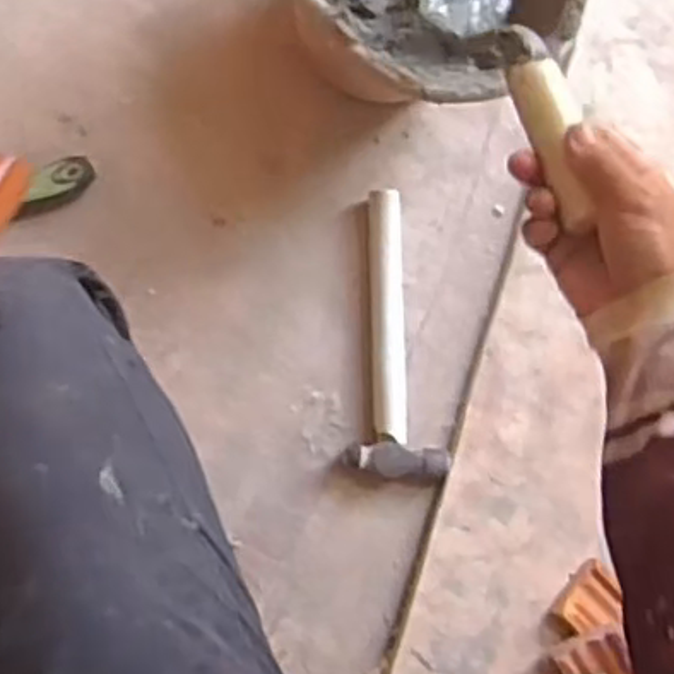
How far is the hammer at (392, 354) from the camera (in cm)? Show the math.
Opposite edges: (399, 193), (371, 477)
True span across the line of sight ≈ 25.1 cm
Apparent span = √((399 − 371)² + (477 − 193)²) = 285 px
Focal length ≈ 970 px
Distance from the camera = focal length × true span / apparent span = 970 × 25.1 / 285 = 85.4 cm
